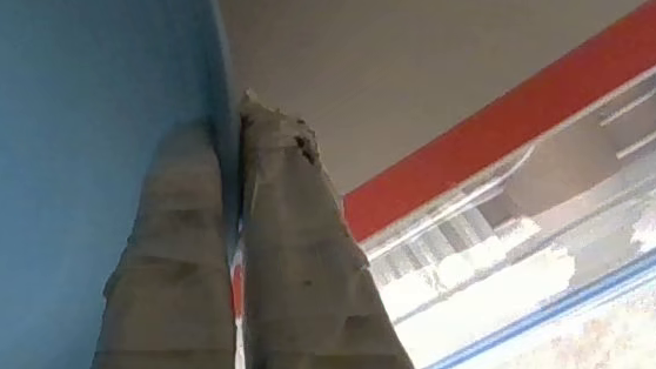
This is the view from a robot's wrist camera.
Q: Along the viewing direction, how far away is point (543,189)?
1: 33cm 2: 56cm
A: 1
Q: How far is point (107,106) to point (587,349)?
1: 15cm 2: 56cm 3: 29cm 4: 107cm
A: 2
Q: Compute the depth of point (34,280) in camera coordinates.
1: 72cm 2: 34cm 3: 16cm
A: 3
